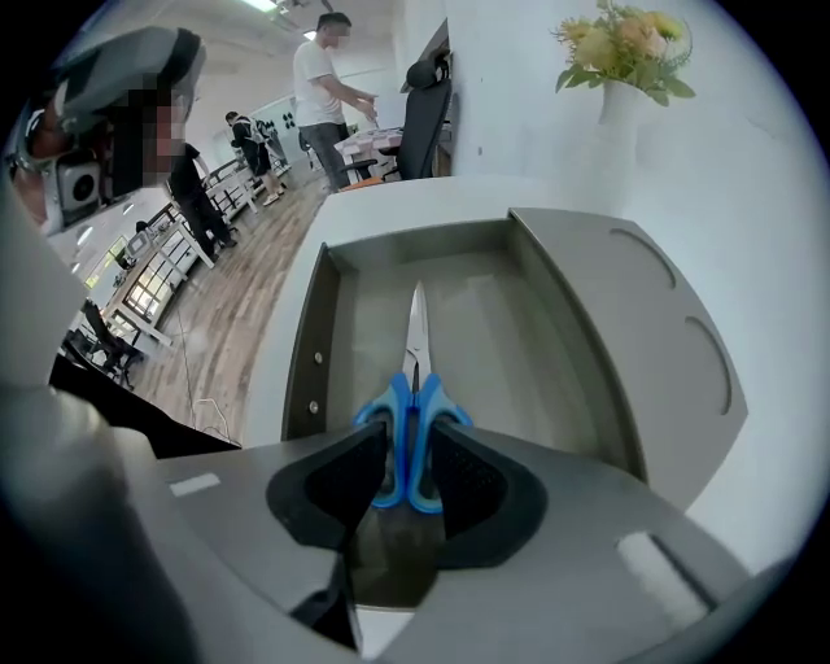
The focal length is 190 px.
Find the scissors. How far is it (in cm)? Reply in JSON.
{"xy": [405, 394], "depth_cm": 11.3}
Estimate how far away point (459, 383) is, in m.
0.124
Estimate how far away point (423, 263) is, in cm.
18.2
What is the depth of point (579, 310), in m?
0.101
